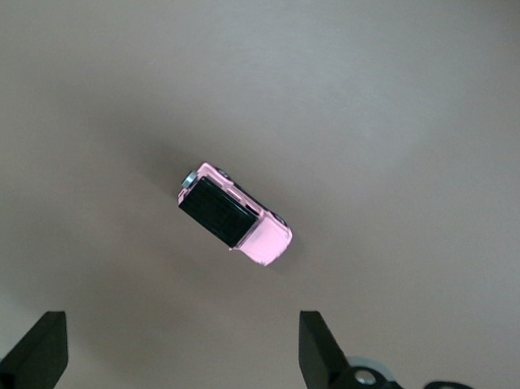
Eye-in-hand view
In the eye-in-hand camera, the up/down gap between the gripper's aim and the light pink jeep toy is 1.5 centimetres up.
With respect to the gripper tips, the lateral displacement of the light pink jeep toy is 1.2 centimetres right.
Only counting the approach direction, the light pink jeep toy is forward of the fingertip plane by 22.3 centimetres.
